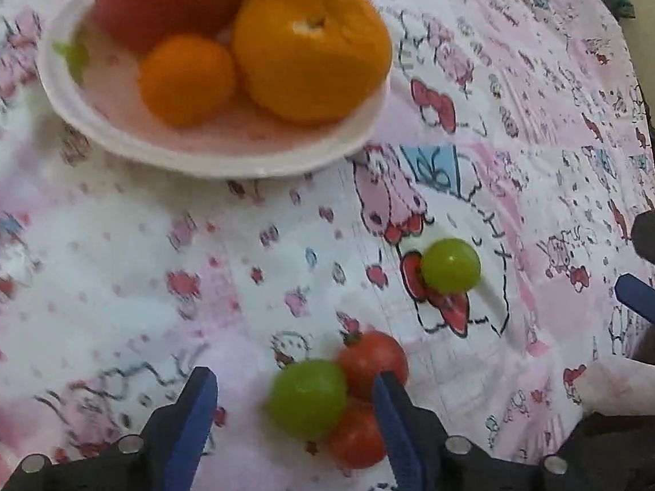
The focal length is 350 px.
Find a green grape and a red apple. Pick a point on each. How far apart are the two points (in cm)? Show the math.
Green grape: pixel (307, 404), depth ≈ 12.9 cm
Red apple: pixel (161, 0), depth ≈ 11.0 cm
Difference across the image ≈ 18.7 cm
Depth difference = 12.9 − 11.0 = 1.9 cm
Distance = √(difference across the image² + depth difference²) = √(18.7² + 1.9²) = 18.8 cm
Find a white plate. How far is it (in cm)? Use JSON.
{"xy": [243, 141], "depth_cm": 16.2}
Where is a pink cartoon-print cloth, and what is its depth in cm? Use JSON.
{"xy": [34, 291], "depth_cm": 11.7}
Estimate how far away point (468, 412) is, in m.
0.177
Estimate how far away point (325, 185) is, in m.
0.179
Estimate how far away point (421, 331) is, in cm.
18.3
